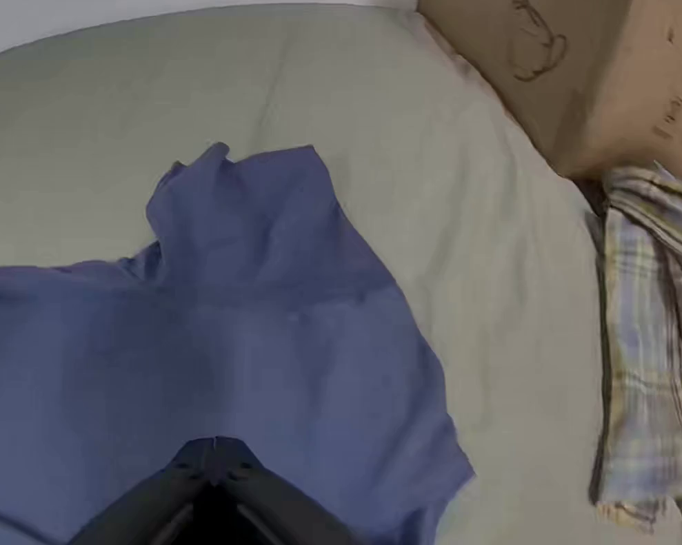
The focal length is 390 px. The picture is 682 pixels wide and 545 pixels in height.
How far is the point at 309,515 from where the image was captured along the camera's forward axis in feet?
0.228

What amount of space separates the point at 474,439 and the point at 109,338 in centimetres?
27.5

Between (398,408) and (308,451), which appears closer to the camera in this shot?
(308,451)

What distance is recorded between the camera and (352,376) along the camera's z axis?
253 millimetres

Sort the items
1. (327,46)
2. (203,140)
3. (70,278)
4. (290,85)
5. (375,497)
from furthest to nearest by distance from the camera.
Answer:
(327,46) → (290,85) → (203,140) → (70,278) → (375,497)

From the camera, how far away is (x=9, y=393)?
206 mm

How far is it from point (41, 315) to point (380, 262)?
0.282m

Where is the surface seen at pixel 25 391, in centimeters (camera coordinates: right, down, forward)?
(-22.5, 9.0, 21.1)

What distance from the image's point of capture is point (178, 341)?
25.6 centimetres

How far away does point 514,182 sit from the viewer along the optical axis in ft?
1.397

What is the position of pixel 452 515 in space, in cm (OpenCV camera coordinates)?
(8.4, 15.3, 22.4)

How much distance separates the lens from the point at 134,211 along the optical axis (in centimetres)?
32.6

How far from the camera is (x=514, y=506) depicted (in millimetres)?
233

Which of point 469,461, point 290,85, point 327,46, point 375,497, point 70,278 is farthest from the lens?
point 327,46

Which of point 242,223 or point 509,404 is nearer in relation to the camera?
point 509,404

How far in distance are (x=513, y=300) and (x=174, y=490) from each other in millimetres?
319

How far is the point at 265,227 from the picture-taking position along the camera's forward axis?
30.0 cm

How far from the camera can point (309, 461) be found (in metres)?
0.211

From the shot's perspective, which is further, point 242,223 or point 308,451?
point 242,223

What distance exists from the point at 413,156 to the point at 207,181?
0.225 meters

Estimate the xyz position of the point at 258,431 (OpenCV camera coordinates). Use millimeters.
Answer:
(-44, 94, 214)

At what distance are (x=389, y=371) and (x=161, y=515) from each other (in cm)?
21.1

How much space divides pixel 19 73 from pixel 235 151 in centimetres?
57.1
